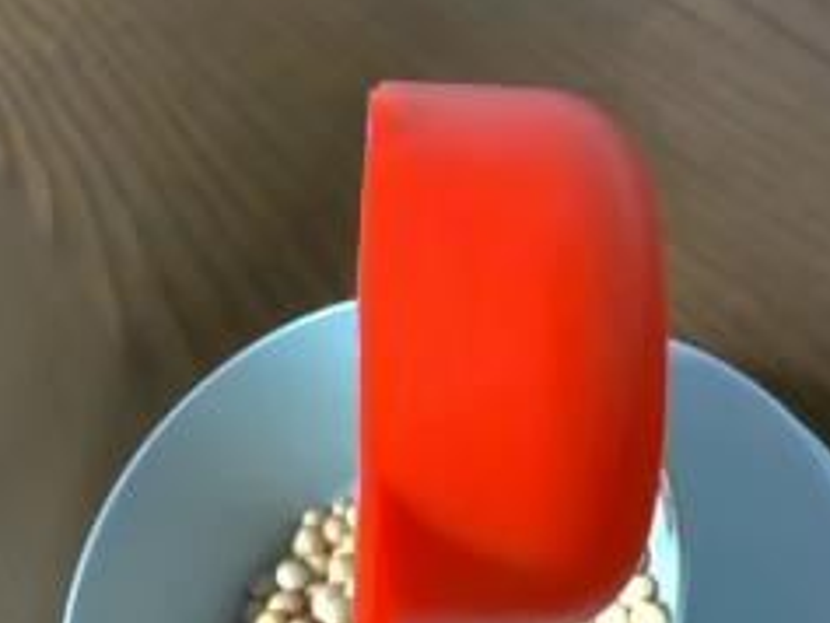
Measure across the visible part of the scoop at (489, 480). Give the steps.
Actual size ≈ 2.7 cm
Edge pixels: (359, 478), (660, 484)
Size in the image = sqrt((660 - 359)^2 + (484 - 478)^2) = 301 px
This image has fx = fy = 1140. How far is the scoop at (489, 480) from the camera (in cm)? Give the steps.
Distance = focal length * actual size / size in the image = 1140 * 2.7 / 301 = 10.2 cm
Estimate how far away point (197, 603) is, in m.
0.242
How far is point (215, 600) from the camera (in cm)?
24.5
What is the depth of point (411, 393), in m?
0.097
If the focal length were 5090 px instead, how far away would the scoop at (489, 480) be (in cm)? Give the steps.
Distance = focal length * actual size / size in the image = 5090 * 2.7 / 301 = 45.7 cm
